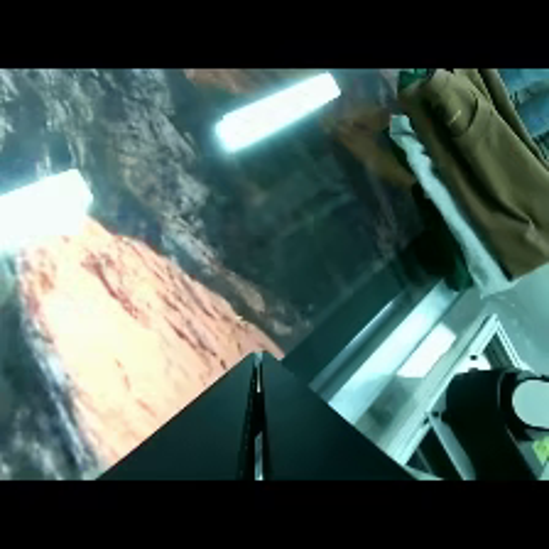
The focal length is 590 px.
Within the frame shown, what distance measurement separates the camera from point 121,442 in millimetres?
488

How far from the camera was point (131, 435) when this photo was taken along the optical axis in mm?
495

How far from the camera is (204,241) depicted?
59.2cm

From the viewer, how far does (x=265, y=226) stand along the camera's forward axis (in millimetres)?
651

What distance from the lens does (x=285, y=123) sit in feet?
2.334

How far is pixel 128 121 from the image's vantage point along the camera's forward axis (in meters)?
0.568

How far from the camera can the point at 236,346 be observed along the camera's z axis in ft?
1.924

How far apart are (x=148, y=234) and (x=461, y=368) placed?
465 mm

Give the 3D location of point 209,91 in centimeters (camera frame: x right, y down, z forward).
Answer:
(-5.1, -21.1, 64.5)

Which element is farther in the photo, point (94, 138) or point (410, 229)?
point (410, 229)

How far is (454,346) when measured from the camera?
31.94 inches

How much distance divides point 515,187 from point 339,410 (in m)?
0.392

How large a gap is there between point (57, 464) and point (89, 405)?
2.00 inches

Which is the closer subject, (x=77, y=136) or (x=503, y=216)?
(x=77, y=136)

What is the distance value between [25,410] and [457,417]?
19.99 inches

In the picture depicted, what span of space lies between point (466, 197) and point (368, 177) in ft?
0.435

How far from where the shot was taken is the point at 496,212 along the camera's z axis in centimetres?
78.9

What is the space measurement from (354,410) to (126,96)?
411 millimetres

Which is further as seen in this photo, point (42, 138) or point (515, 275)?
point (515, 275)

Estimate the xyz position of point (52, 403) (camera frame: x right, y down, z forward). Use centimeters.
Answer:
(-15.9, 9.3, 46.1)

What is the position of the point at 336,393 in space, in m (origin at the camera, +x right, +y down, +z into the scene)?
(0.090, 0.121, 0.653)
